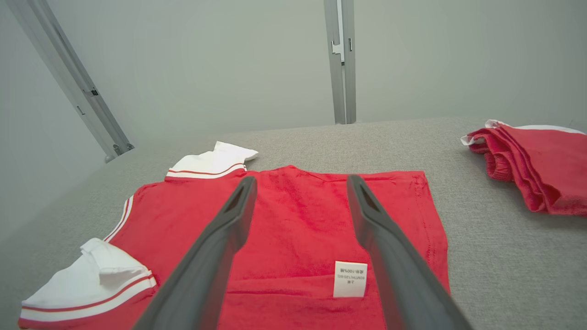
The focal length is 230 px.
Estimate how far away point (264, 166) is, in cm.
39.0
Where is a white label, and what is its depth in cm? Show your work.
Pixel: (350, 278)
Endpoints: (334, 279), (366, 281)
Apparent size = √((366 - 334)² + (281 - 279)²) = 32 px
Actual size ≈ 2.6 cm
Depth = focal length × actual size / apparent size = 230 × 2.6 / 32 = 18.7 cm
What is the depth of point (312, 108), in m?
0.79
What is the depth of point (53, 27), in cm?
77.7
